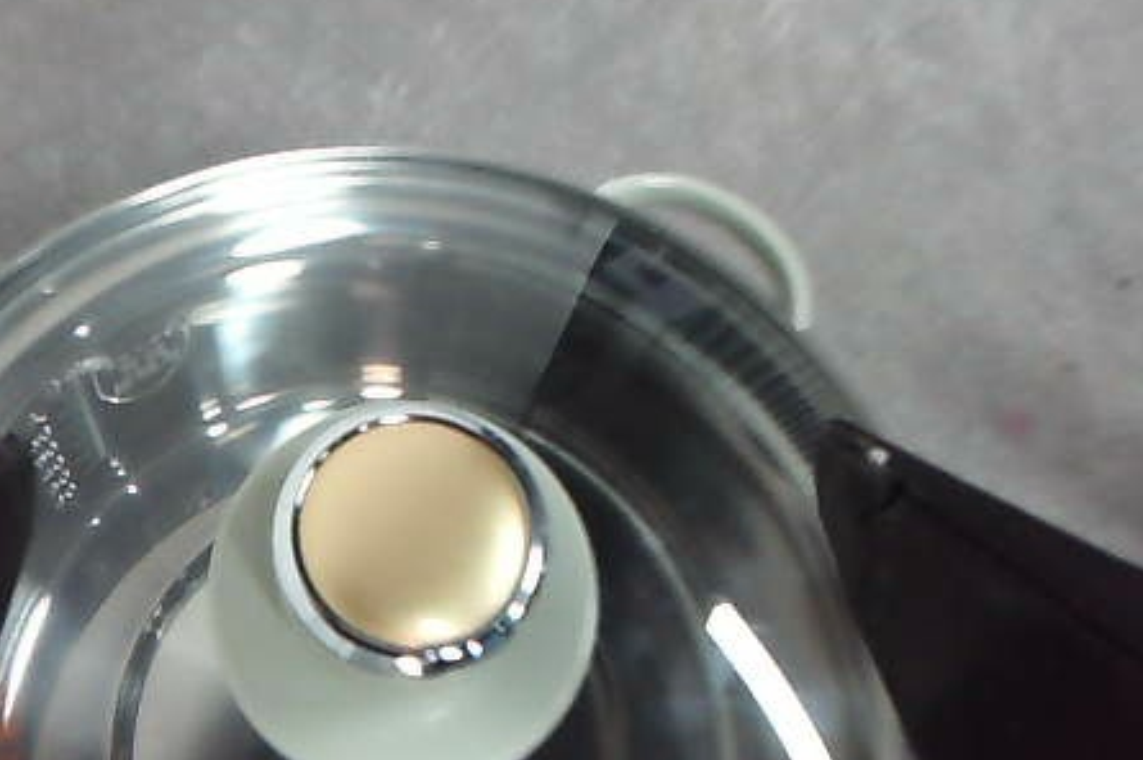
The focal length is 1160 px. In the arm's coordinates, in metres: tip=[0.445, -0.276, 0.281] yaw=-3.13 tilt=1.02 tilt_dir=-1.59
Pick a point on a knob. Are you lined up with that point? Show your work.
Knob: at (409, 599)
Going straight down, the gripper lands at: (409, 660)
Gap right in the image ≈ 0.000 m
Gap up in the image ≈ 0.010 m
Image right, in the arm's axes = (cos(yaw), sin(yaw)) = (cos(-3.13), sin(-3.13)) = (-1.000, -0.012)
Image up, in the arm's axes = (-sin(yaw), cos(yaw)) = (0.012, -1.000)
Move = gap right · image right + gap up · image up = 0.000 · (-1.000, -0.012) + 0.010 · (0.012, -1.000) = (0.000, -0.010) m
New position = tip + move = (0.445, -0.276) + (0.000, -0.010) = (0.445, -0.286) m
Distance to move = √(0.000² + (-0.010)²) = 0.010 m
Lined up (within 0.02 m)? 0.010 < 0.02, so yes
